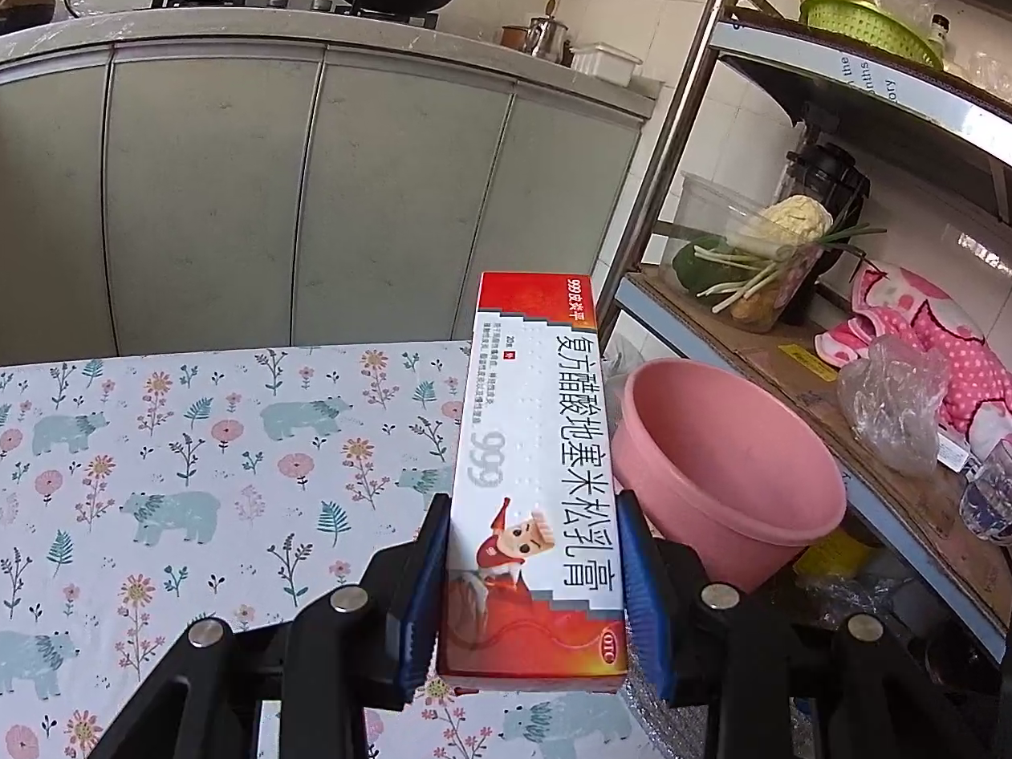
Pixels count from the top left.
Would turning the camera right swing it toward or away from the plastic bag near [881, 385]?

toward

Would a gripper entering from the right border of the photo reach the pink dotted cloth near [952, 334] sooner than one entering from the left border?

yes

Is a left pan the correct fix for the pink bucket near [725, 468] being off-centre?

no

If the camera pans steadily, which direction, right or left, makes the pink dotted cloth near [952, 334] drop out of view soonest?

left

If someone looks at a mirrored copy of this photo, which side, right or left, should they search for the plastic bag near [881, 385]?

left

